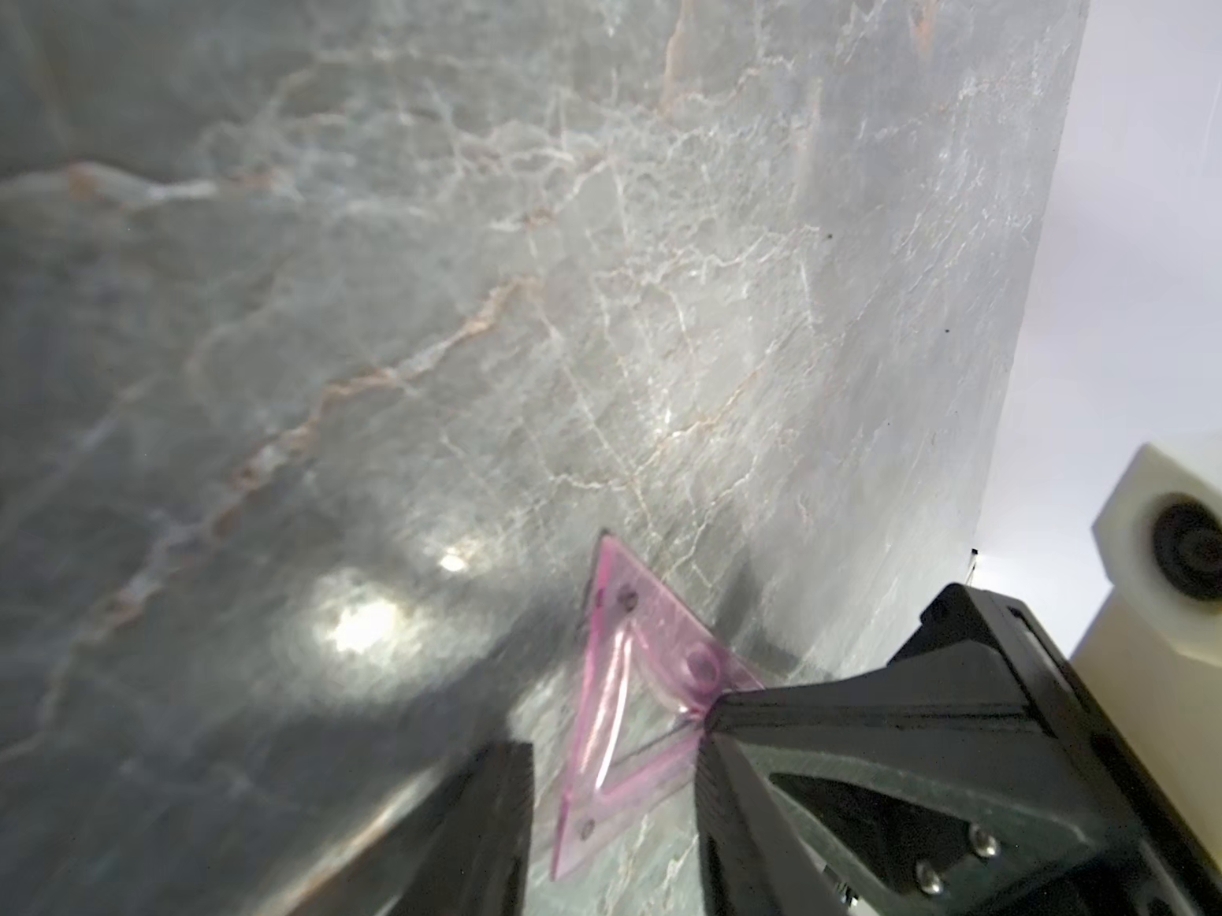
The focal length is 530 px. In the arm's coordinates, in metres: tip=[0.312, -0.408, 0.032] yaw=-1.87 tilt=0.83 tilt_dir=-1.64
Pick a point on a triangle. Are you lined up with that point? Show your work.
Triangle: pixel (653, 651)
Going straight down, the gripper lands at: (553, 726)
Error right in the picture ≈ 0.030 m
Error up in the picture ≈ 0.001 m
Picture right, in the arm's axes = (cos(yaw), sin(yaw)) = (cos(-1.87), sin(-1.87)) = (-0.295, -0.956)
Picture up, in the arm's axes = (-sin(yaw), cos(yaw)) = (0.956, -0.295)
Move = error right * picture right + error up * picture up = 0.030 * (-0.295, -0.956) + 0.001 * (0.956, -0.295) = (-0.008, -0.029) m
Target = tip + move = (0.312, -0.408) + (-0.008, -0.029) = (0.304, -0.437) m
Length of the move = sqrt((-0.008)^2 + (-0.029)^2) = 0.030 m
Lined up (within 0.02 m)? 0.030 >= 0.02, so no
